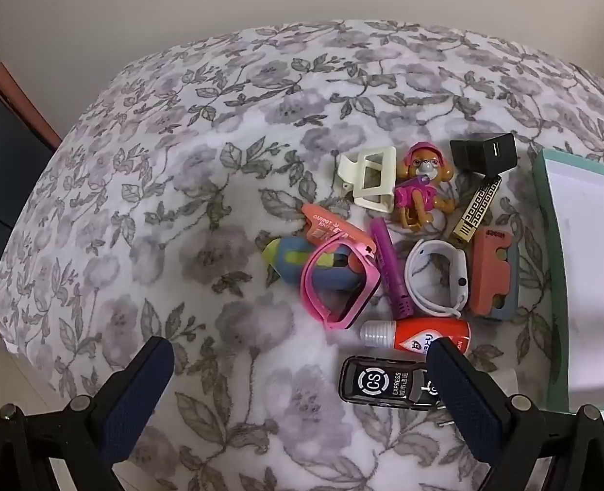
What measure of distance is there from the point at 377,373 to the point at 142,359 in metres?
0.134

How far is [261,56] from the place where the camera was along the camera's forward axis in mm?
402

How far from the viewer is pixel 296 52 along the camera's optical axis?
0.385 m

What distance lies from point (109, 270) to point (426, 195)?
0.319 meters

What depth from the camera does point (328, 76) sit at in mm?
335

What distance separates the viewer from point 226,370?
20.8 centimetres

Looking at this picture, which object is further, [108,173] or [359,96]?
[108,173]

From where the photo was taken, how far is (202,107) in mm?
369

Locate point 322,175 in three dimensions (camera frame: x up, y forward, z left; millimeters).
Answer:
(65, 268, -19)

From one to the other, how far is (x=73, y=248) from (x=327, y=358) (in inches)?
13.83

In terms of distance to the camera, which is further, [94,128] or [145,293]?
[94,128]

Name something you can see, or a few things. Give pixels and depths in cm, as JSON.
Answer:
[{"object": "black toy car", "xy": [385, 386], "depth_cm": 16.0}]

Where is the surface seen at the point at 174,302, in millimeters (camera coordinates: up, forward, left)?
(-50, 243, 113)

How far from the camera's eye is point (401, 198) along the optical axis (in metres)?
0.205

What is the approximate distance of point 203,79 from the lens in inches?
16.15

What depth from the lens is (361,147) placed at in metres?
0.273

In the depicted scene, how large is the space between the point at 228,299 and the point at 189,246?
0.230ft

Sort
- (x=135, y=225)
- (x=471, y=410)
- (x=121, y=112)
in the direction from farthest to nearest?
1. (x=121, y=112)
2. (x=135, y=225)
3. (x=471, y=410)
